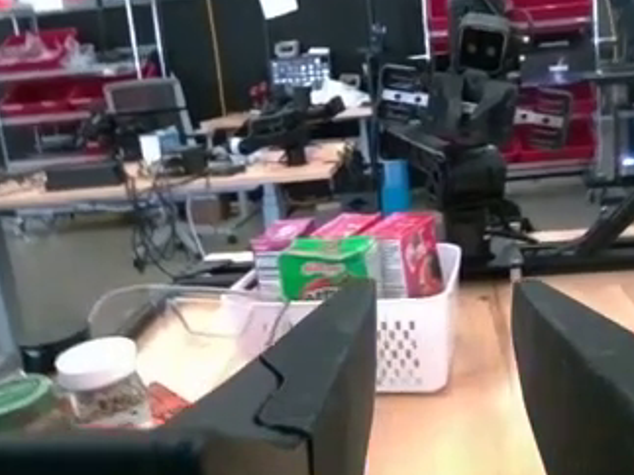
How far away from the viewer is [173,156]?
235.3 cm

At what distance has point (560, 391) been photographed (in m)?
0.08

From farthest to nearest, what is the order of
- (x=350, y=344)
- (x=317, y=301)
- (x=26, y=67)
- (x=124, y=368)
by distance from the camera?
1. (x=26, y=67)
2. (x=317, y=301)
3. (x=124, y=368)
4. (x=350, y=344)

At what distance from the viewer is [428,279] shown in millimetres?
571

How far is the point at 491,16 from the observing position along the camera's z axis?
0.58 m

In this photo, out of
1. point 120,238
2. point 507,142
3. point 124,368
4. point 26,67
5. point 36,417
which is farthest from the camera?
point 26,67

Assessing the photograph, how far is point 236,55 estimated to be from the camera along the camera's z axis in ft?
16.15

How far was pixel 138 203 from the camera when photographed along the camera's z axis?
2317 millimetres

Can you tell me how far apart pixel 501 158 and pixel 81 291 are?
318.0 centimetres

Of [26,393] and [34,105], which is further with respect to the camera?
[34,105]

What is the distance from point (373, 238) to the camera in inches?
21.02

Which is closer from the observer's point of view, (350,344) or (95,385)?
(350,344)

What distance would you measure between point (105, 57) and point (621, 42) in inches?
152.89

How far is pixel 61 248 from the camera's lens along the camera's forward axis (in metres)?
4.46

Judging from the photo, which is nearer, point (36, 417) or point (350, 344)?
point (350, 344)

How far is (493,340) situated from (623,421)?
1.807 feet

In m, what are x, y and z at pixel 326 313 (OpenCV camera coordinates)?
(0.002, 0.011, 0.092)

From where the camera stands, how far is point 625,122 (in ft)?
13.27

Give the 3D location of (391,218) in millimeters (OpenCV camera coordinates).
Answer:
(69, -17, 578)

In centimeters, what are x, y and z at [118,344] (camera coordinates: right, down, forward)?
(-12.2, 6.6, 41.9)

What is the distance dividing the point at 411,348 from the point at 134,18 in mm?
5056

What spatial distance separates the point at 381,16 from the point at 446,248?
4.26 metres

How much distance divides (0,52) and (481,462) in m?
5.63
